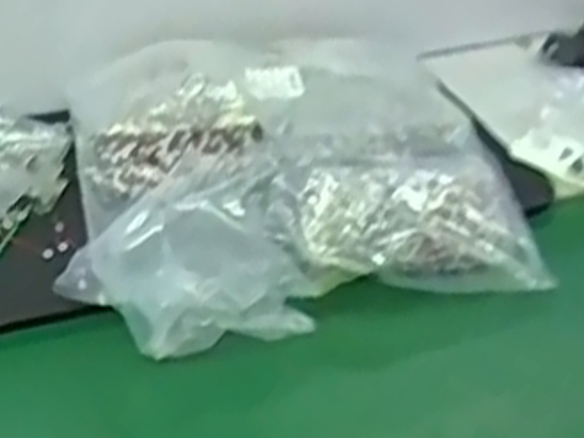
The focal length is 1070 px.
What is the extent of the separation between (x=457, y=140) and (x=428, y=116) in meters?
0.032

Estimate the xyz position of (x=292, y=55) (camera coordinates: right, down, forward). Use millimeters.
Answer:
(0, -128, 834)

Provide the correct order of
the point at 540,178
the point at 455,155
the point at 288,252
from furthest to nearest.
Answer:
the point at 540,178 > the point at 455,155 > the point at 288,252

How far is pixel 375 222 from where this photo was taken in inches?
27.86

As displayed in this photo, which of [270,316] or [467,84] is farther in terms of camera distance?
[467,84]

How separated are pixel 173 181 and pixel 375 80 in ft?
0.703

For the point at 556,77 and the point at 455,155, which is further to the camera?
the point at 556,77

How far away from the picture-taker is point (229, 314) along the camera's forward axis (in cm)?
70.0

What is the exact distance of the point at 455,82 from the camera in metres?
0.947

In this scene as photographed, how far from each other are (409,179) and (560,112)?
0.192 m

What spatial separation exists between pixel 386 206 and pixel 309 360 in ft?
0.373

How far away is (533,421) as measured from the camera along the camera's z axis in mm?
697

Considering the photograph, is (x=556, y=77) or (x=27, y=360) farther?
(x=556, y=77)

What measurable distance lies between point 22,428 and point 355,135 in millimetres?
307

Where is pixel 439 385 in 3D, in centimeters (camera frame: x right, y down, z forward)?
(9.5, 10.8, 69.2)

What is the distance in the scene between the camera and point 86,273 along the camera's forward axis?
0.703 meters

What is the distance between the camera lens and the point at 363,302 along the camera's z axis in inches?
27.45

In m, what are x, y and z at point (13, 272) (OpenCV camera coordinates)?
(-0.197, 0.038, 0.757)

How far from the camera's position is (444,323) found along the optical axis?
68.8cm

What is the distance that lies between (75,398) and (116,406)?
0.028 meters

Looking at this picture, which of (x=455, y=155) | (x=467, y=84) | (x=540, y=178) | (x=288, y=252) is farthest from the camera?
(x=467, y=84)

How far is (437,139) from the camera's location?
0.787 m

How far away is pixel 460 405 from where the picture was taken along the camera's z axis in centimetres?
69.4
